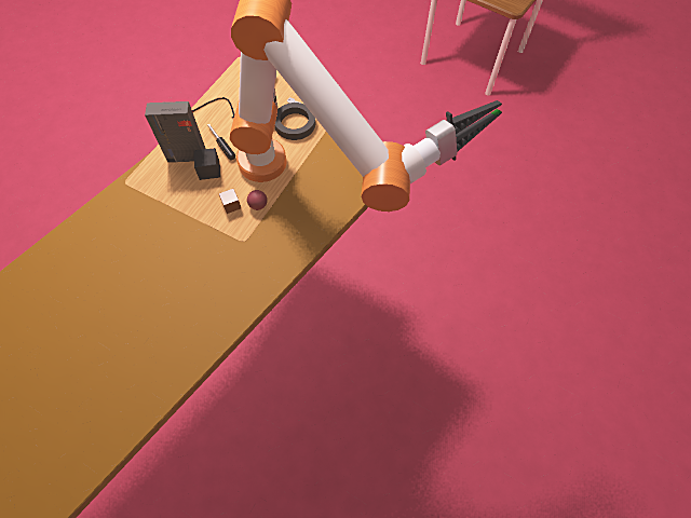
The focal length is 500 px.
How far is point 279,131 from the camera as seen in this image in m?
1.319

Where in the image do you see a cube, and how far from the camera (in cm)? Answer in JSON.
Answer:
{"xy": [206, 163], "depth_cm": 122.3}

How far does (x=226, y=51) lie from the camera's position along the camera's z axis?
105.20 inches

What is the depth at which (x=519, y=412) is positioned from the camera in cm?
180.9

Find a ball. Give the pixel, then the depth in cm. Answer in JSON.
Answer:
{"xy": [257, 200], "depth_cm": 118.5}

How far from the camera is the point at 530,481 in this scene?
1.703 meters

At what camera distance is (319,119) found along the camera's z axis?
94.8 cm

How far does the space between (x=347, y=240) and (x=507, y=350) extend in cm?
78.1

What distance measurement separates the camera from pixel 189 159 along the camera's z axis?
50.49 inches

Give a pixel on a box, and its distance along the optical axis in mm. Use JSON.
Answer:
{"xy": [175, 130], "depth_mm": 1187}

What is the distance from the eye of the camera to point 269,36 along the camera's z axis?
884 millimetres

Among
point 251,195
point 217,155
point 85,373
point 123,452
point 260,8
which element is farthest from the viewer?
point 217,155

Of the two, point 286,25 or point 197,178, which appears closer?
point 286,25

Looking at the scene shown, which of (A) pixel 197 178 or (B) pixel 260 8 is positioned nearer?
(B) pixel 260 8

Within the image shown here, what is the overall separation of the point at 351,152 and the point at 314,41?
2016mm

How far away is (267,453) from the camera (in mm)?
1738

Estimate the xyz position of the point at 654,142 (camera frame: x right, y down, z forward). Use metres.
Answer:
(1.479, -0.555, 2.398)

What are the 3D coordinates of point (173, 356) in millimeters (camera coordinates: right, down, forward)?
(-361, 205, 1053)

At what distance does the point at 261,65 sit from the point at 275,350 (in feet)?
3.917

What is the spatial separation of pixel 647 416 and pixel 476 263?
32.21 inches

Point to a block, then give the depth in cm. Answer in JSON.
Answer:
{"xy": [230, 201], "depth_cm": 119.0}
